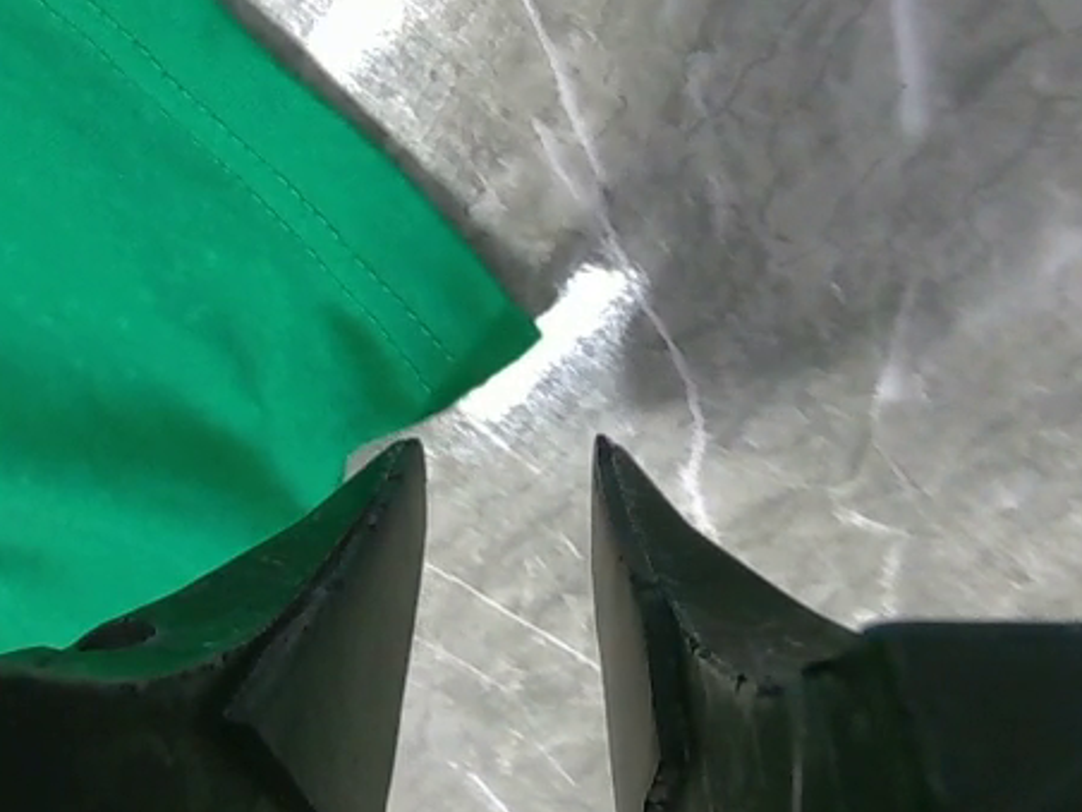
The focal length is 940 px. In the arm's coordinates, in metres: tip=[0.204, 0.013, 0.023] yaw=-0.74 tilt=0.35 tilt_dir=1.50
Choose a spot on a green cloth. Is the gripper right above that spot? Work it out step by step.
Green cloth: at (96, 293)
Where the gripper would land: (528, 407)
Error right in the picture: about -0.075 m
Error up in the picture: about 0.017 m
Picture right, in the arm's axes = (cos(yaw), sin(yaw)) = (cos(-0.74), sin(-0.74)) = (0.738, -0.674)
Picture up, in the arm's axes = (-sin(yaw), cos(yaw)) = (0.674, 0.738)
Move = error right * picture right + error up * picture up = -0.075 * (0.738, -0.674) + 0.017 * (0.674, 0.738) = (-0.044, 0.063) m
New position = tip + move = (0.204, 0.013) + (-0.044, 0.063) = (0.160, 0.076) m
Distance to move = sqrt((-0.044)^2 + 0.063^2) = 0.077 m
Lined up (within 0.02 m)? 0.077 >= 0.02, so no
